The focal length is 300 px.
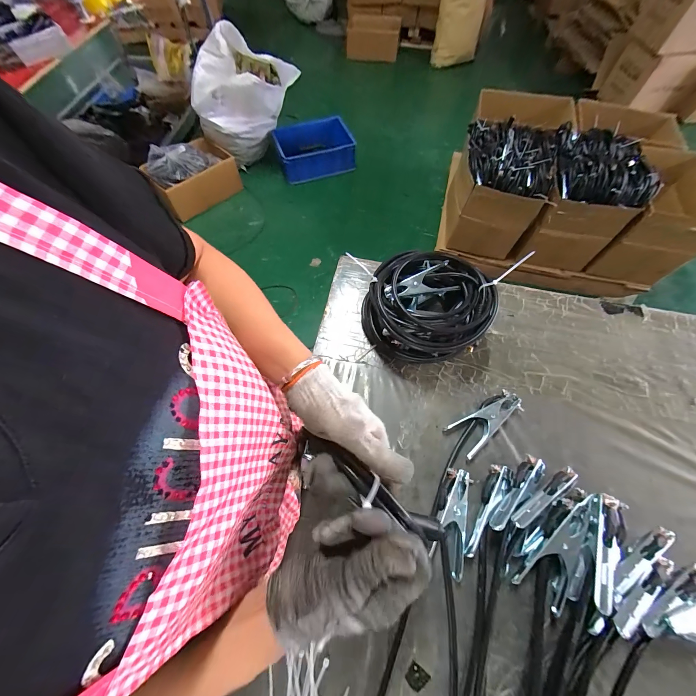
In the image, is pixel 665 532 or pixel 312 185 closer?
pixel 665 532

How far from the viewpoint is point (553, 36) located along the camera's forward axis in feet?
5.69

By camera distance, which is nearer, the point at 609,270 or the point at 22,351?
the point at 22,351

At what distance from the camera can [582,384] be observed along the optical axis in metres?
0.53

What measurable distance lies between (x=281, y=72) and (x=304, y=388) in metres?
2.24

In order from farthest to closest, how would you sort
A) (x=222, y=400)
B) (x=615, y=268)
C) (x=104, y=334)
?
(x=615, y=268)
(x=222, y=400)
(x=104, y=334)

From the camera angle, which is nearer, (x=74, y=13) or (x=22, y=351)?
(x=22, y=351)

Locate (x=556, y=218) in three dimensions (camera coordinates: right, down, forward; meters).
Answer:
(0.807, -0.503, 1.157)

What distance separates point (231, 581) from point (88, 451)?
17.0 centimetres

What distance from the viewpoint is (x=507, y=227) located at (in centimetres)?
126.8

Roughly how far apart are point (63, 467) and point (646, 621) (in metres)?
0.58

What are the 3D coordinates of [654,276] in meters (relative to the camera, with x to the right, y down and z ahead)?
(1.277, -0.298, 1.243)

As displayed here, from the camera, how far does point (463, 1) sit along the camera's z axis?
1.82 metres

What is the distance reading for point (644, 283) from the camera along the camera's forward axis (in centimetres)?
127.5

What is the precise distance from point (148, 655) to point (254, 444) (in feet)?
0.41

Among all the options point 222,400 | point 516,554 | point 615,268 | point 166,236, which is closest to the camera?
point 222,400

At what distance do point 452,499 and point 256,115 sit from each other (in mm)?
2121

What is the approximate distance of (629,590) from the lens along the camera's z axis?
35.8 cm

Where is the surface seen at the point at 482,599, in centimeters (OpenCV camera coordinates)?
(17.4, 32.5, 38.7)

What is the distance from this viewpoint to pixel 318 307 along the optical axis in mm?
1586

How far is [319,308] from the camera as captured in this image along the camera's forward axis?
158.5cm

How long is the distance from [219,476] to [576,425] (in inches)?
21.19

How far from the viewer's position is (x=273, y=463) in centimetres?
27.1
